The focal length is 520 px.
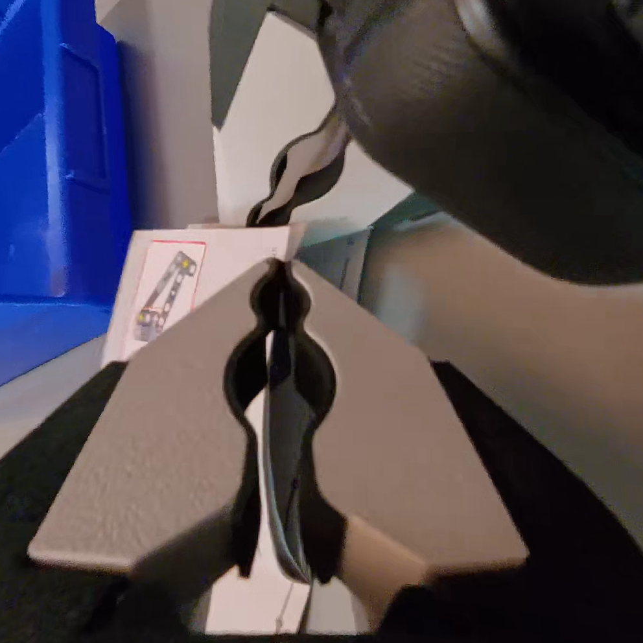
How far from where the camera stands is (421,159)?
0.172 feet

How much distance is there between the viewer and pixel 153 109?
0.932ft

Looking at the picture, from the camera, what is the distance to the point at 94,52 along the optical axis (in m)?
0.271

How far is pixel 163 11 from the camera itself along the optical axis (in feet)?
0.959

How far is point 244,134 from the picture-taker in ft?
0.500

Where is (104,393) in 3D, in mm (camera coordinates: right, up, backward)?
(-38, -12, -87)

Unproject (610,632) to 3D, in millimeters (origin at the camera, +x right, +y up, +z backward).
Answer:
(31, -34, -60)

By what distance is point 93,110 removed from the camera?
0.259 m

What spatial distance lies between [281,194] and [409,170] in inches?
5.57

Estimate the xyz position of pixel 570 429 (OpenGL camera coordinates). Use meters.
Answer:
(0.068, -0.029, -0.150)

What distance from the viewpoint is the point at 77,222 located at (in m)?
0.230

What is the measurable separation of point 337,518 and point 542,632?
0.026 m

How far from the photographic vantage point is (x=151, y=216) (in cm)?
27.2

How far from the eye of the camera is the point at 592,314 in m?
0.151
